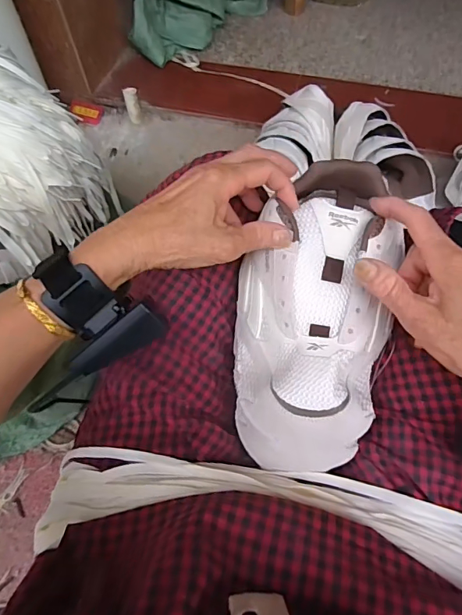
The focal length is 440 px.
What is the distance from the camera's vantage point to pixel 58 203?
0.478 metres

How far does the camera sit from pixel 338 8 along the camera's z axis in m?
1.185

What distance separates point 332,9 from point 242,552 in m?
1.375

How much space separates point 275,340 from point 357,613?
179mm

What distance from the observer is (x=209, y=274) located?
39.6 centimetres

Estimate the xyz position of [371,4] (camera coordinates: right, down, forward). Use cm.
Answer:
(40.7, -88.1, 117.8)

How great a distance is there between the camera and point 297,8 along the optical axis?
1166 mm

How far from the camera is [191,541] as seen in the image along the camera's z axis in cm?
27.4

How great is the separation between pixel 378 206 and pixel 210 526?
9.99 inches

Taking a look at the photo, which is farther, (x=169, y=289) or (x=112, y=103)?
(x=112, y=103)

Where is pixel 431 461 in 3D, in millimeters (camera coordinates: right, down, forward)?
(156, 118, 346)

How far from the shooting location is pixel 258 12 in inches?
46.43

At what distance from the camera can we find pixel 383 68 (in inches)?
40.83

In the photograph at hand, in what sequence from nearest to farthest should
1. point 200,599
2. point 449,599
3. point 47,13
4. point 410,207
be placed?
1. point 200,599
2. point 449,599
3. point 410,207
4. point 47,13

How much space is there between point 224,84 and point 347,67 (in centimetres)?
31.5

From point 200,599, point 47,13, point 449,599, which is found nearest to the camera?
point 200,599

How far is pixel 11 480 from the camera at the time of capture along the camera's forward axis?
2.554 feet

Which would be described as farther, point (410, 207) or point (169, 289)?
point (169, 289)

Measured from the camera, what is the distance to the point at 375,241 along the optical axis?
340mm

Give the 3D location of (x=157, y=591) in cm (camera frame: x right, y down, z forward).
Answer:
(-3.7, 14.4, 24.5)

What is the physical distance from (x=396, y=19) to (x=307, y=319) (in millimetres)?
1195

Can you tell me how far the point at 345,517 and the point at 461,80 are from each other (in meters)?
1.094

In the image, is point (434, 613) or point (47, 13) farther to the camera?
point (47, 13)
